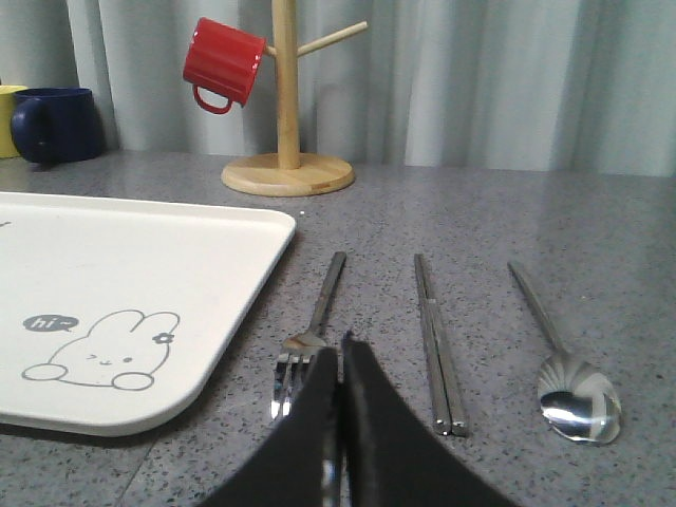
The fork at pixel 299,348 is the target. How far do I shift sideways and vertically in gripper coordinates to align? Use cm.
Aligning the claw with the fork at pixel 299,348 in the gripper frame takes 2.2 centimetres to the left and 7.1 centimetres down.
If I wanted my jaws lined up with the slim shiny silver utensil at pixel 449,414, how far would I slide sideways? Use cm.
Measured sideways from the fingers, the position of the slim shiny silver utensil at pixel 449,414 is 4.9 centimetres to the right.
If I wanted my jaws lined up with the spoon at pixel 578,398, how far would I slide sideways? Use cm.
Measured sideways from the fingers, the position of the spoon at pixel 578,398 is 10.9 centimetres to the right.
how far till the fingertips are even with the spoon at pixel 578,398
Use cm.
Only counting the approach direction, the spoon at pixel 578,398 is forward of the fingertip plane by 10.5 centimetres.
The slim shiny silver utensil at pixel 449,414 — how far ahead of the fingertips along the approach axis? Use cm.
Looking down the gripper's axis, the fingertips are behind the slim shiny silver utensil at pixel 449,414 by 9.8 centimetres.
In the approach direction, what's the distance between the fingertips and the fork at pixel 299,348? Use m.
Depth-wise, along the approach, the fork at pixel 299,348 lies in front of the fingers by 0.128 metres.
